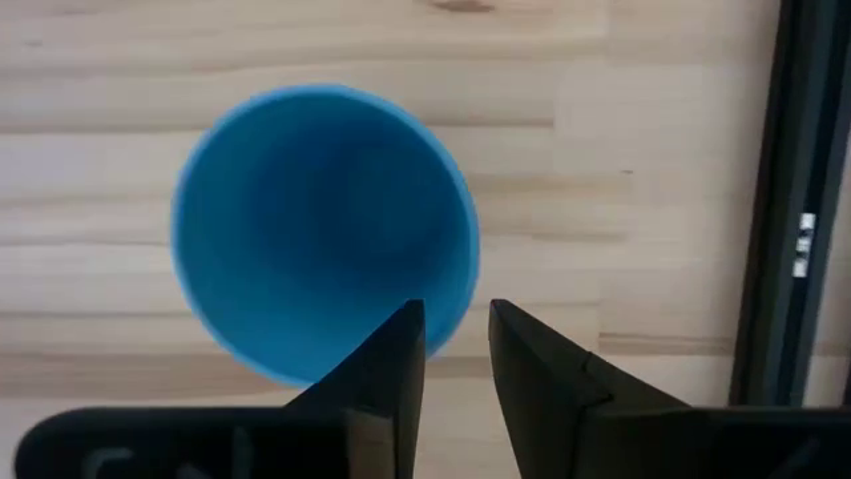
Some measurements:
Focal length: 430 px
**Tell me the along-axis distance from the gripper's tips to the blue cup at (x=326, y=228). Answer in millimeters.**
Approx. 104 millimeters

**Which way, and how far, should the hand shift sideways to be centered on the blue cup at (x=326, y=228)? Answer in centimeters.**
Left: 5.8 centimeters

